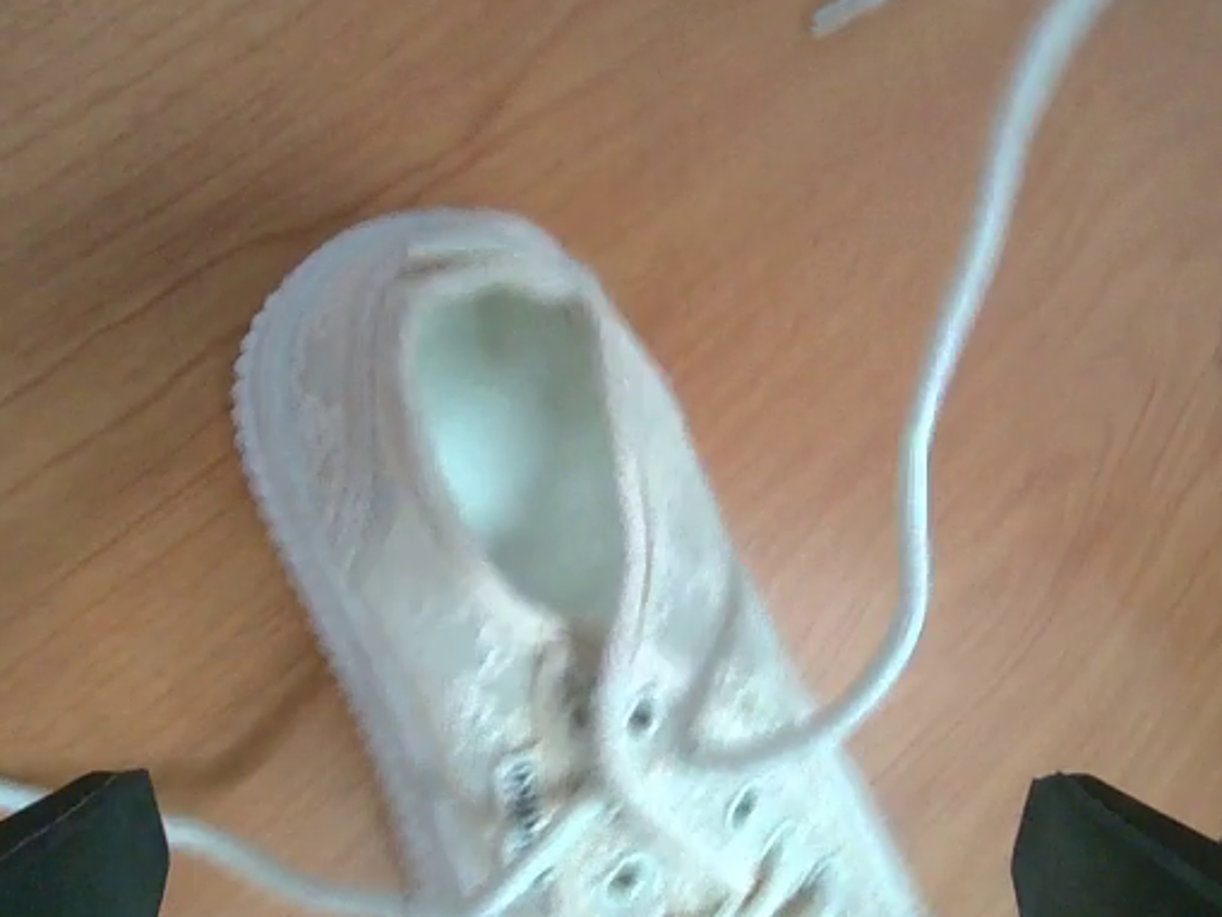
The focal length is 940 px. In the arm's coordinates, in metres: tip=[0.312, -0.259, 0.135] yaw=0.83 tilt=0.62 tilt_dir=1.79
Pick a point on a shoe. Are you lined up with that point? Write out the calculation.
Shoe: at (481, 486)
Where the gripper would land if lowered vertically: (425, 712)
Gap right in the image ≈ 0.008 m
Gap up in the image ≈ 0.040 m
Image right, in the arm's axes = (cos(yaw), sin(yaw)) = (cos(0.83), sin(0.83)) = (0.675, 0.738)
Image up, in the arm's axes = (-sin(yaw), cos(yaw)) = (-0.738, 0.675)
Move = gap right * image right + gap up * image up = 0.008 * (0.675, 0.738) + 0.040 * (-0.738, 0.675) = (-0.024, 0.033) m
New position = tip + move = (0.312, -0.259) + (-0.024, 0.033) = (0.288, -0.226) m
Length of the move = sqrt((-0.024)^2 + 0.033^2) = 0.041 m
Lined up (within 0.02 m)? 0.041 >= 0.02, so no
